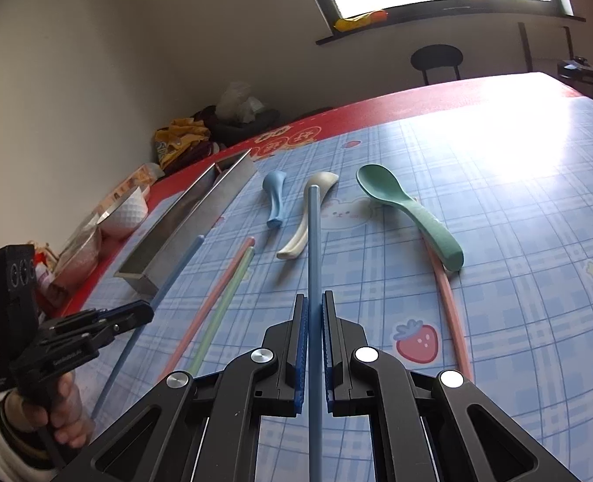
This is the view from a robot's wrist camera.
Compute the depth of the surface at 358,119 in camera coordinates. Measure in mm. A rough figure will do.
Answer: Approximately 455 mm.
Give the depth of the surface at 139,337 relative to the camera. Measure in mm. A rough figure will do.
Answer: Approximately 245 mm.
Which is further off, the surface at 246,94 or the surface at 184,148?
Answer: The surface at 246,94.
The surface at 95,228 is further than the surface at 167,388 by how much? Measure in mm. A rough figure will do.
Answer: Approximately 455 mm.
